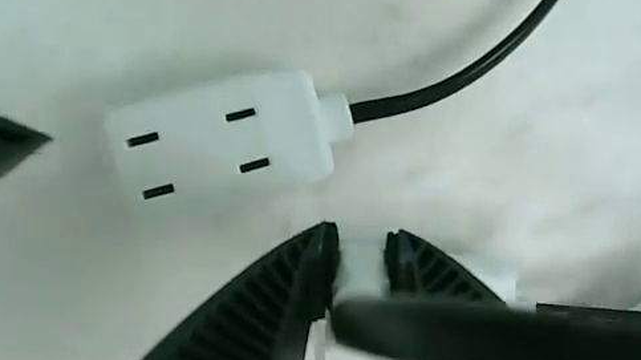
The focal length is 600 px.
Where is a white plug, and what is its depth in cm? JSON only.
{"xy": [206, 144], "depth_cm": 13.0}
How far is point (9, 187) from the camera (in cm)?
14.2
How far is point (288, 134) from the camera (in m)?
0.134
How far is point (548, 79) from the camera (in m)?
0.162
